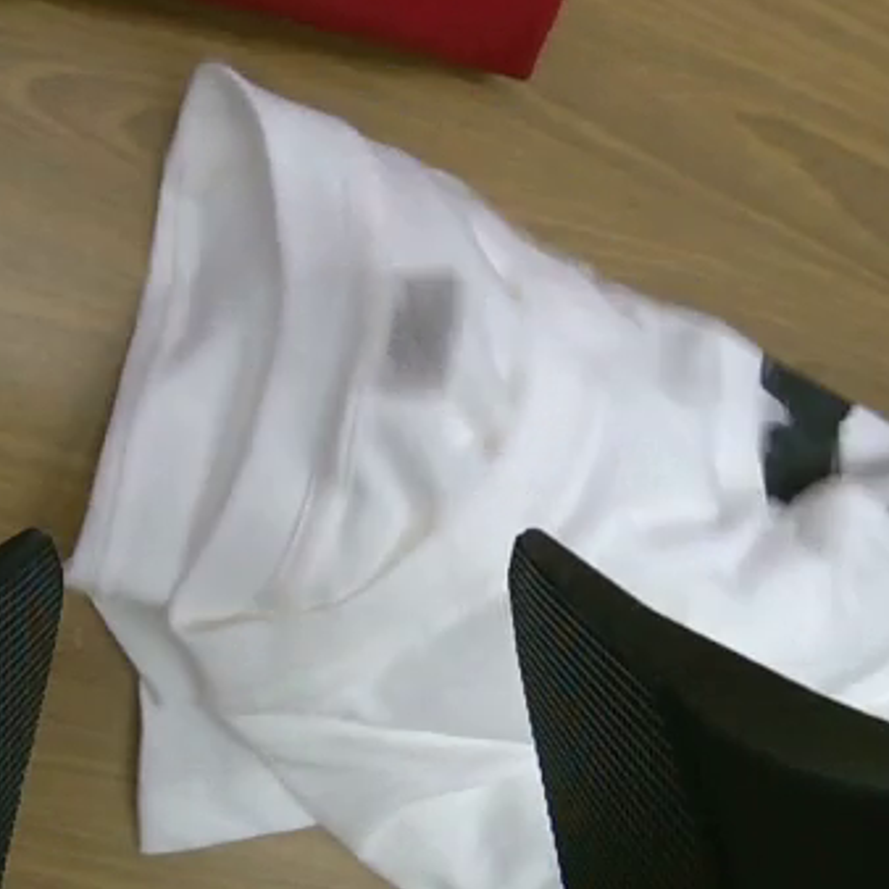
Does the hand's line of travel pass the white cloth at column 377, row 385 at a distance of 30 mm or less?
No
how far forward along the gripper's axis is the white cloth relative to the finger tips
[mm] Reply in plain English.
Something like 84 mm.
